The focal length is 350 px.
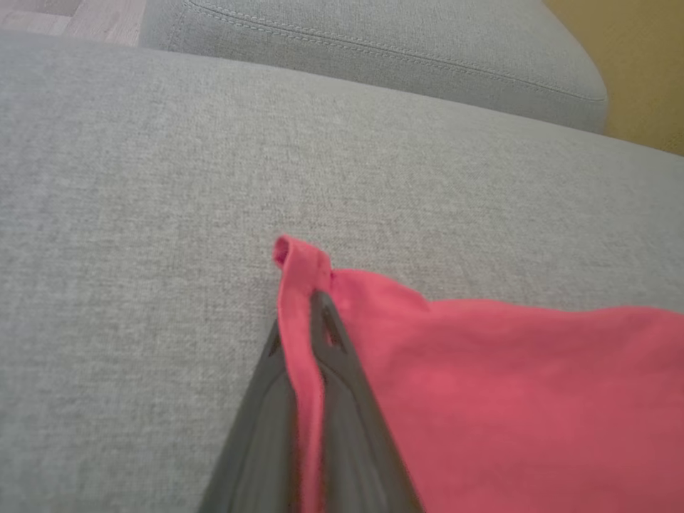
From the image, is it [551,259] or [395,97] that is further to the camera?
[395,97]

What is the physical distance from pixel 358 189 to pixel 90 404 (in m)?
0.11

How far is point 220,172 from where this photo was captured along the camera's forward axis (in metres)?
0.13

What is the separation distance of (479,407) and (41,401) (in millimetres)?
111

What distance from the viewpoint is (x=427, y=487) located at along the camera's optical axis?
0.08 metres

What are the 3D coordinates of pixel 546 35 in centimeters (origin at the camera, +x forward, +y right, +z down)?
(43.3, 24.1, -26.1)

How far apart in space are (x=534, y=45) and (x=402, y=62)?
175 mm

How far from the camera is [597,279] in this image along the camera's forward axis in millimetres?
150

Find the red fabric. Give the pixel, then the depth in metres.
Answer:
(527, 400), 0.105 metres

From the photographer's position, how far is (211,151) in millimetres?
132

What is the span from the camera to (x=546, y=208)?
0.567ft

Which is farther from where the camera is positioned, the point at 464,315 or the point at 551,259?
the point at 551,259

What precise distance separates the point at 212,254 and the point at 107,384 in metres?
0.04

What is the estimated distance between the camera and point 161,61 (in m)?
0.16

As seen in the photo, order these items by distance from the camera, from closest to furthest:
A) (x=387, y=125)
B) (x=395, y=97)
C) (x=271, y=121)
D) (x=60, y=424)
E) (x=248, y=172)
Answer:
(x=60, y=424) < (x=248, y=172) < (x=271, y=121) < (x=387, y=125) < (x=395, y=97)

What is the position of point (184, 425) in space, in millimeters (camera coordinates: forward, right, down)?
(76, -37, 40)

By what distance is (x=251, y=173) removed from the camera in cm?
13.0

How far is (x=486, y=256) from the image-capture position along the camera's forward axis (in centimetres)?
13.9
